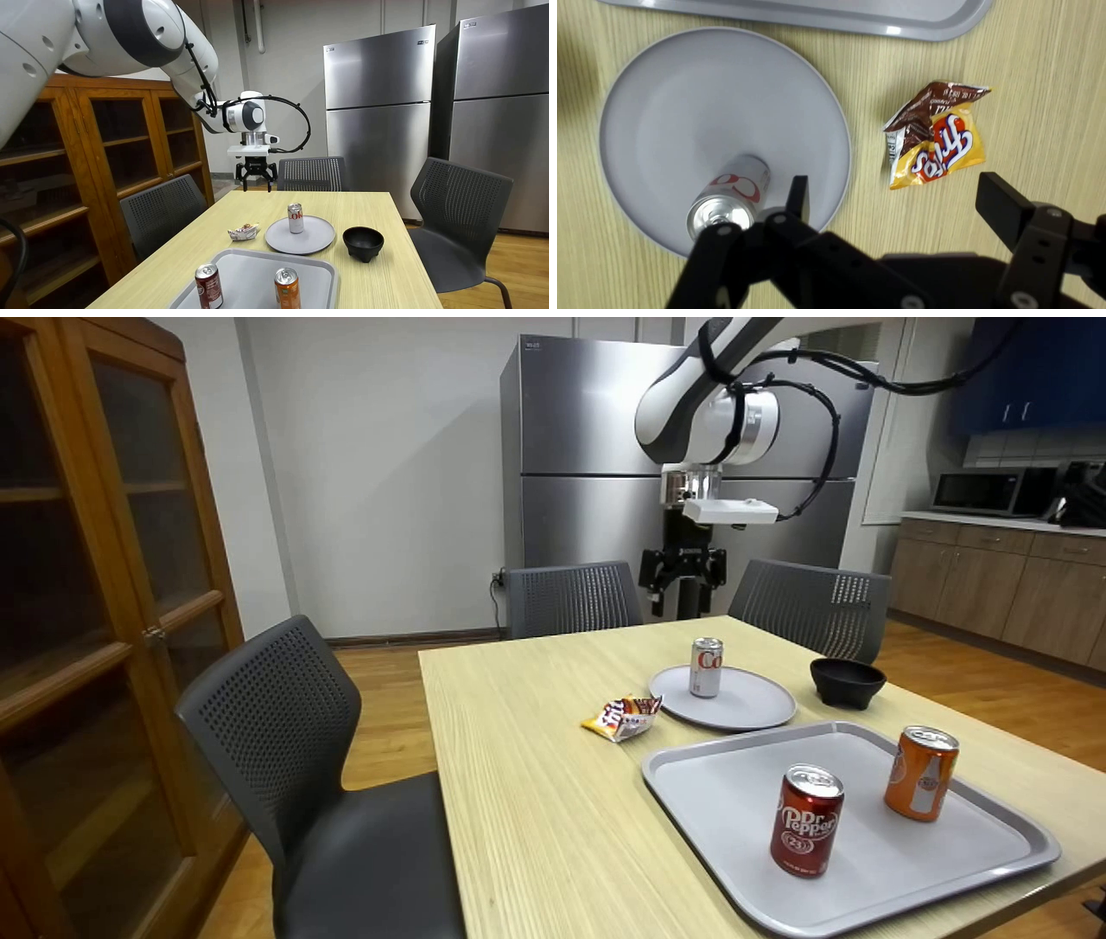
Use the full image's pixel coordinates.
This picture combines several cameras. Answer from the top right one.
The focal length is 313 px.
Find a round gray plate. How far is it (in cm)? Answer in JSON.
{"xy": [664, 94], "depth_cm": 32.5}
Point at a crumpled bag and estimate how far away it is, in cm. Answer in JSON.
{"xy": [948, 145], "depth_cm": 33.9}
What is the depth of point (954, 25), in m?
0.313
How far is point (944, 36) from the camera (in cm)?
31.3
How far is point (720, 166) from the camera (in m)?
0.349
